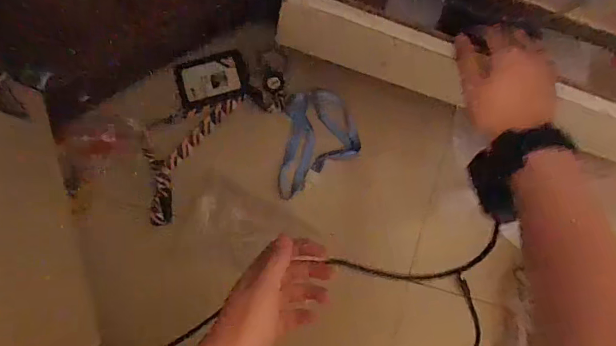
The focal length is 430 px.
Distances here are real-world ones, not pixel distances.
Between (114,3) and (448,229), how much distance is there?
1.876 feet

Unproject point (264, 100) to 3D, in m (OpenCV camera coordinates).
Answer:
(-0.064, -0.108, 0.637)

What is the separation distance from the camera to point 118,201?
23.21 inches

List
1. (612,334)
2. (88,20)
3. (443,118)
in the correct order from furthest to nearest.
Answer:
(443,118) > (88,20) > (612,334)

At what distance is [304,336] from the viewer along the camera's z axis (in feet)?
2.188

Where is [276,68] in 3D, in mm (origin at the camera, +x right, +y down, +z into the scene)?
(-46, -153, 631)

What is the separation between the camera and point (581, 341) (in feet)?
0.994

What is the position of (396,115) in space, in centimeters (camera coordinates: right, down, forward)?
(13.3, -8.7, 64.7)

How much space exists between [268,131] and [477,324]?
446 millimetres

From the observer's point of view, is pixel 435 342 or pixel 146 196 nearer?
pixel 146 196

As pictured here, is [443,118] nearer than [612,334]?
No

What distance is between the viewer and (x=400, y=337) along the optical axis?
0.689 meters

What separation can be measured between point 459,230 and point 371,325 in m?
0.206

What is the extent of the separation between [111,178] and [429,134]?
459 mm

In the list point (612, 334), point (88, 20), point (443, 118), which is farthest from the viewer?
point (443, 118)

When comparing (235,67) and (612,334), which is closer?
(612,334)

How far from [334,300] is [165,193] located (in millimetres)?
310

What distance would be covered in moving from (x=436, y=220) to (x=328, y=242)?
17.0 cm

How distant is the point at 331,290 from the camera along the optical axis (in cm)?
68.7

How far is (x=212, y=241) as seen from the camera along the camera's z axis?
60.5cm

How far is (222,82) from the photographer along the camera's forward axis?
634mm

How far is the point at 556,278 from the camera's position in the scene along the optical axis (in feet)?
1.057

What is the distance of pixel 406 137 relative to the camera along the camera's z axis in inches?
25.65
